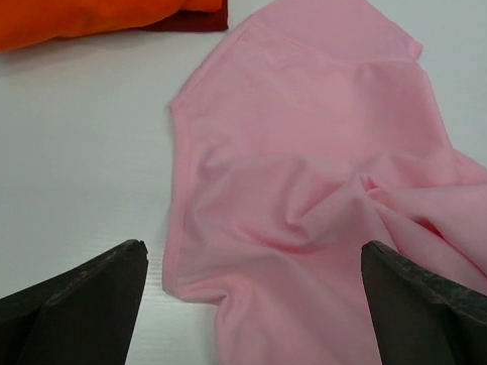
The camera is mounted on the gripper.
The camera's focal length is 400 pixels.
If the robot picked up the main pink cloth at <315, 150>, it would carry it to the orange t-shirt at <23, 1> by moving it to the left in the frame.
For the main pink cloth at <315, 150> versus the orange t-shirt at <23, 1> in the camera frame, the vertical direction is down.
